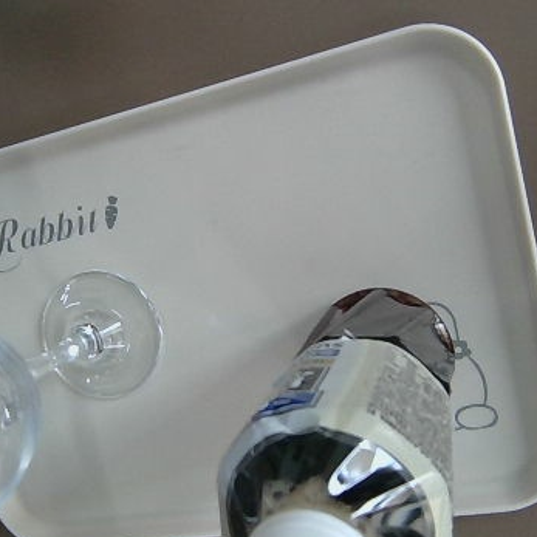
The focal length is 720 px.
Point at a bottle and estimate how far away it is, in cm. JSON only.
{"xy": [336, 477], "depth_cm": 16.8}
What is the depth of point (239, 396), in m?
0.369
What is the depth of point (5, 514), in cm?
41.3
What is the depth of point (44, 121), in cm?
37.6
